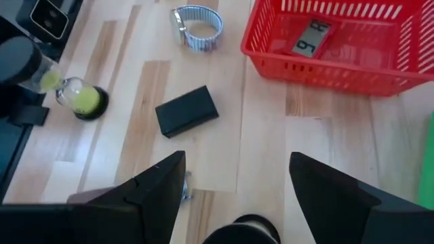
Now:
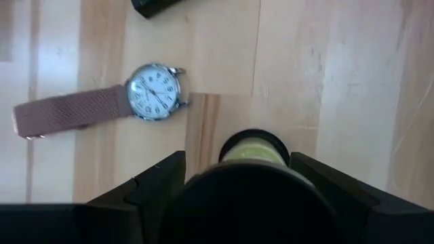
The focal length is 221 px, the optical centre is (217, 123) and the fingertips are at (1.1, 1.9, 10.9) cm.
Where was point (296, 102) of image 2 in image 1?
[268, 190]
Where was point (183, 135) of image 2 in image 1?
[186, 224]
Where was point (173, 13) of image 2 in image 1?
[187, 135]
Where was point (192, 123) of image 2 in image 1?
[193, 214]
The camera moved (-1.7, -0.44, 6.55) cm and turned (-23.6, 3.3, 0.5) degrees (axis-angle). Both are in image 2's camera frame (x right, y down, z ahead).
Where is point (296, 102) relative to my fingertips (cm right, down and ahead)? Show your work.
Same point in image 1: (268, 190)
Lens distortion: small
Without the rotation = (268, 190) rotated by (23.6, -3.3, -0.5) degrees = (253, 96)
Parallax in x = 253 − 296 = -43 px
Pixels from centre = 253 − 217 = 36 px
Depth = (focal length × move right − pixels from centre × move ahead) ÷ parallax = (221 × (-1.7) − 36 × 6.55) ÷ (-43) = (-375.7 − 235.8) ÷ (-43) = -611.5 ÷ (-43) = 14.2 cm
Right of the camera = (x − centre x) × depth ÷ focal length = (296 − 217) × 14.2 ÷ 221 = 5.1 cm
Down from the camera = (y − centre y) × depth ÷ focal length = (102 − 123) × 14.2 ÷ 221 = -1.3 cm
From the fingertips = (right, down, depth) − fingertips = (5.1, -1.3, 14.2) − (1.1, 1.9, 10.9) = (4.0, -3.2, 3.3) cm
Would the fingertips close on that exact spot? no
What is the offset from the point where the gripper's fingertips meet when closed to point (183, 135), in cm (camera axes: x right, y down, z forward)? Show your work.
Same point in image 1: (186, 224)
Lens distortion: small
Without the rotation = (186, 224) rotated by (23.6, -3.3, -0.5) degrees = (177, 127)
Parallax in y = 127 − 135 = -8 px, too small to triangulate
Estimated depth ≈ 15.6 cm
Right of the camera = (x − centre x) × depth ÷ focal length = (183 − 217) × 15.6 ÷ 221 = -2.4 cm
Down from the camera = (y − centre y) × depth ÷ focal length = (135 − 123) × 15.6 ÷ 221 = 0.8 cm
From the fingertips = (right, down, depth) − fingertips = (-2.4, 0.8, 15.6) − (1.1, 1.9, 10.9) = (-3.5, -1.1, 4.7) cm
Would the fingertips close on that exact spot? no
